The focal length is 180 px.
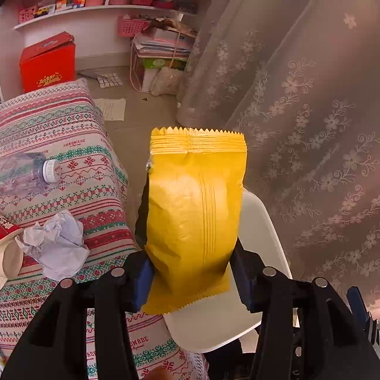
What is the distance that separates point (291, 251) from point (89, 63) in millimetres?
1366

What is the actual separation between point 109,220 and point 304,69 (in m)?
0.460

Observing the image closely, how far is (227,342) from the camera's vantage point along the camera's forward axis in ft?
0.562

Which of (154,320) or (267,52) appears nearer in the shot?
(154,320)

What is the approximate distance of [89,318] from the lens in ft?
0.478

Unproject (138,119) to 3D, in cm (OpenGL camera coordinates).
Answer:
(-21.7, 29.6, -69.6)

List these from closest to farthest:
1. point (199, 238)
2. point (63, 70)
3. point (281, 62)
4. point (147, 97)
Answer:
1. point (199, 238)
2. point (281, 62)
3. point (63, 70)
4. point (147, 97)

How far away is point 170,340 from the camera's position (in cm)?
16.2

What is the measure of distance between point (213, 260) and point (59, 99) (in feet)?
1.426

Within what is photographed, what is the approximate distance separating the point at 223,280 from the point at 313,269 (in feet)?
1.436

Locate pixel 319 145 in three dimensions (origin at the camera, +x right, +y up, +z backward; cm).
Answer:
(31.6, 11.2, -34.6)

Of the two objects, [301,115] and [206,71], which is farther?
[206,71]

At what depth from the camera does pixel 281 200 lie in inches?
15.99

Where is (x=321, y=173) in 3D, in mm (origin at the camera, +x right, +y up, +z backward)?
(268, 35, -295)

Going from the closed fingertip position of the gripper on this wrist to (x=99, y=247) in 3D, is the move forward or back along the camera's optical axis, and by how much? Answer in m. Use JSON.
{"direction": "forward", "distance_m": 0.065}

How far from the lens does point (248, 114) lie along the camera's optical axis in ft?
1.353

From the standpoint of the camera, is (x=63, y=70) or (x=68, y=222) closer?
(x=68, y=222)

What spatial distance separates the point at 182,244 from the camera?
84 millimetres

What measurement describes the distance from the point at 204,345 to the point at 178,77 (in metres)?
0.906

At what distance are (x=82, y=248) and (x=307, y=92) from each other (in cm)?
49.0

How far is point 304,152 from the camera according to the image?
39.5 cm

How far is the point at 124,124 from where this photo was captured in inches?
26.03

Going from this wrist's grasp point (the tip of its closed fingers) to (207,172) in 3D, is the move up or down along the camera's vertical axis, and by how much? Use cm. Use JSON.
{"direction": "up", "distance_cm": 4.5}

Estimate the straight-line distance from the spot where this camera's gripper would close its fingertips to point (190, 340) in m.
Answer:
0.175

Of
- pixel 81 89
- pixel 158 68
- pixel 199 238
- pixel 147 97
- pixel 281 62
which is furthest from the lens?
pixel 147 97

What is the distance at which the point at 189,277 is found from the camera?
0.094 meters

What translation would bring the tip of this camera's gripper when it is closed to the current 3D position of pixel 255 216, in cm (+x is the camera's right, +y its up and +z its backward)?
(11.9, -1.1, -18.9)
